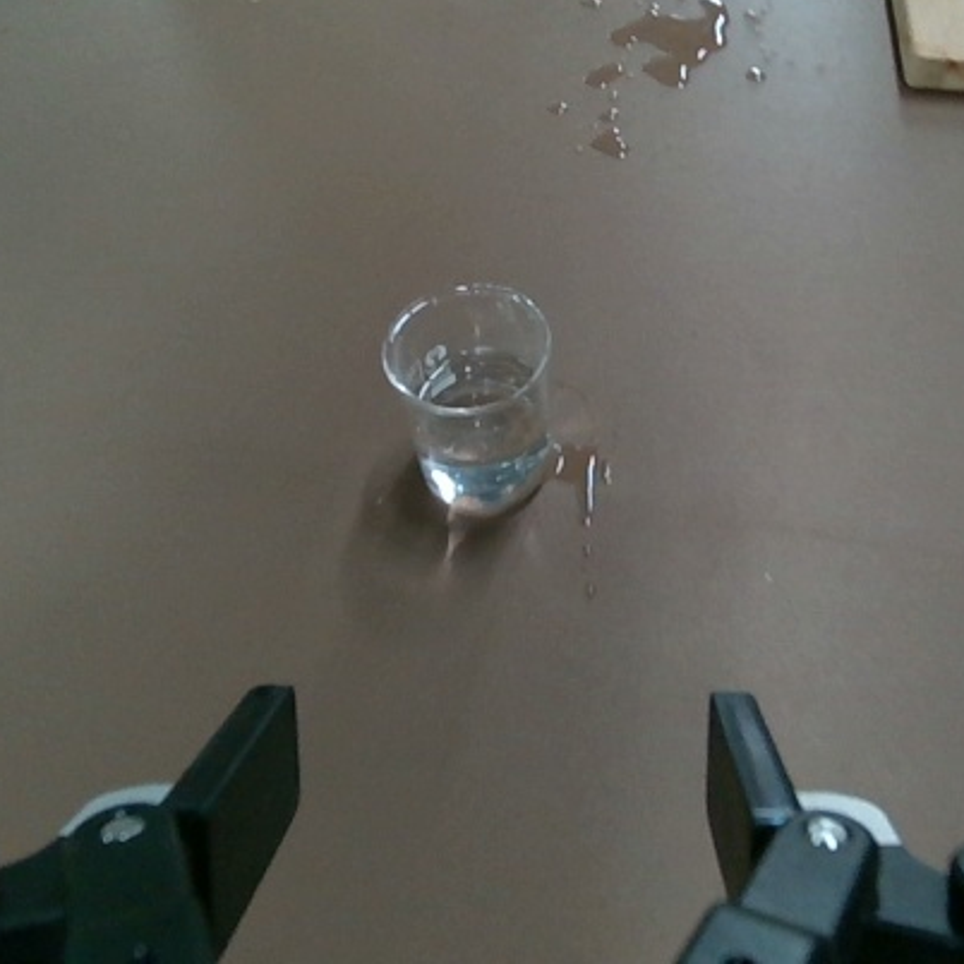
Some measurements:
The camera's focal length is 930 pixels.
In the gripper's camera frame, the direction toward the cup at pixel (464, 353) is up.
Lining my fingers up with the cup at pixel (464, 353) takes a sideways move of 2.4 cm to the left.
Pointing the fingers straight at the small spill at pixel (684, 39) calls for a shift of 7.1 cm to the right and 19.9 cm up.
